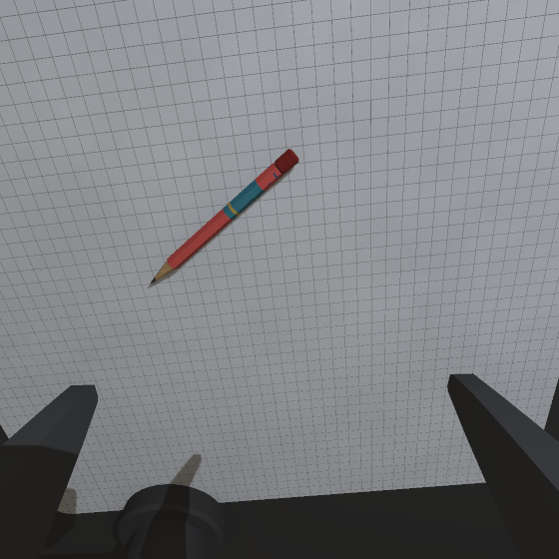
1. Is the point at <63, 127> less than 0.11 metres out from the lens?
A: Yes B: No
B
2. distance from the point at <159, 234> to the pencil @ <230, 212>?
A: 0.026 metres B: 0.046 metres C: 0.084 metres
B
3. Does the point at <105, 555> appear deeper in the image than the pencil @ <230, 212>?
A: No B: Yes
B
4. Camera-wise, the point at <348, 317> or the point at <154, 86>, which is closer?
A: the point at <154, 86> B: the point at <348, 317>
A
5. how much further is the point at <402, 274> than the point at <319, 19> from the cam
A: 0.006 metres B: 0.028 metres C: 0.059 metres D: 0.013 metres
C
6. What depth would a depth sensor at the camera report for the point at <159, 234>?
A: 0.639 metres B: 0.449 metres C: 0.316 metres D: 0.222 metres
D
